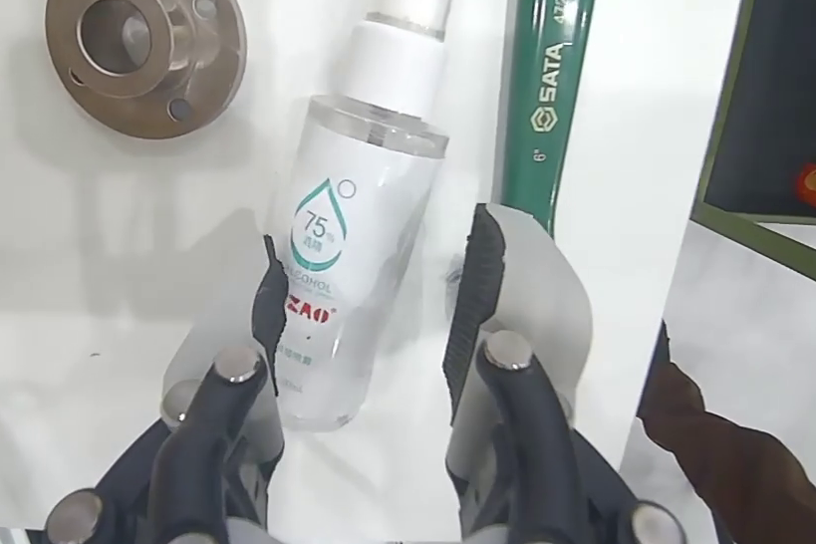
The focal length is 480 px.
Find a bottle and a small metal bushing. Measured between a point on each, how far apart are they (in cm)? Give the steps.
Bottle: at (354, 198), depth ≈ 10.6 cm
Small metal bushing: at (145, 30), depth ≈ 12.5 cm
Offset in the image plane ≈ 7.2 cm
Depth offset = 12.5 - 10.6 = 1.9 cm
Total distance = √(offset in the image plane² + depth offset²) = √(7.2² + 1.9²) = 7.4 cm
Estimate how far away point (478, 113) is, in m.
0.147
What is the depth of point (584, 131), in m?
0.148
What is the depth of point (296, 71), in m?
0.144
